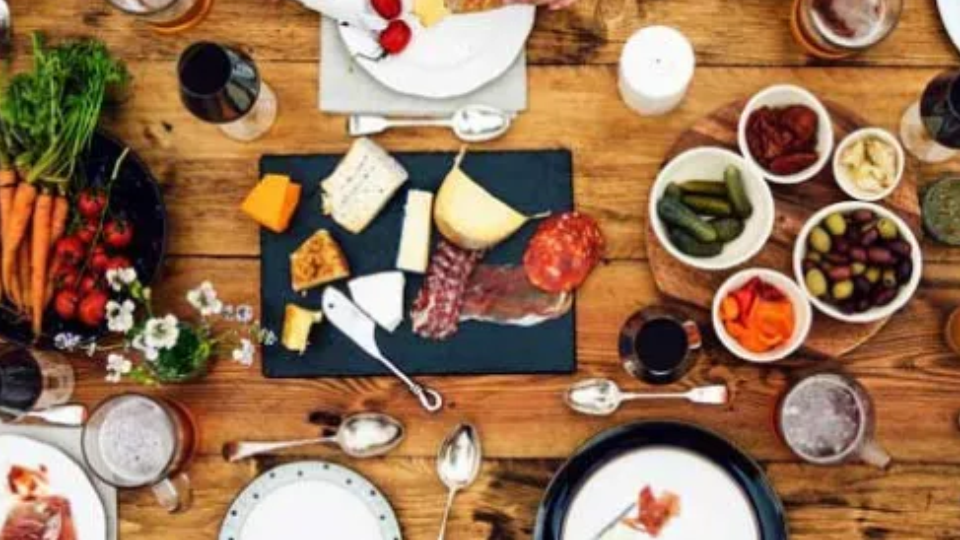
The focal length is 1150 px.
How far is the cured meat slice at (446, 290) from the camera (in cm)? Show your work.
Edges: (461, 246), (427, 338)
Actual size parallel to the image plane ~ 15.4 cm
Size in the image = sqrt((461 - 427)**2 + (338 - 246)**2) = 98 px
Distance = focal length * actual size / size in the image = 1150 * 15.4 / 98 = 180.7 cm
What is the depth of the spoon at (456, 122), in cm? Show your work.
Edges: (346, 124), (513, 123)
Actual size parallel to the image plane ~ 26.4 cm
Size in the image = sqrt((513 - 346)**2 + (124 - 123)**2) = 167 px
Distance = focal length * actual size / size in the image = 1150 * 26.4 / 167 = 181.8 cm
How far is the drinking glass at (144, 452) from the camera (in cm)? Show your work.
Edges: (165, 398), (165, 509)
Actual size parallel to the image plane ~ 16.4 cm
Size in the image = 509 - 398 = 111 px
Distance = focal length * actual size / size in the image = 1150 * 16.4 / 111 = 169.9 cm
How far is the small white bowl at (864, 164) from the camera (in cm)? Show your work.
Edges: (830, 164), (907, 164)
Actual size parallel to the image plane ~ 11.8 cm
Size in the image = 907 - 830 = 77 px
Distance = focal length * actual size / size in the image = 1150 * 11.8 / 77 = 176.2 cm
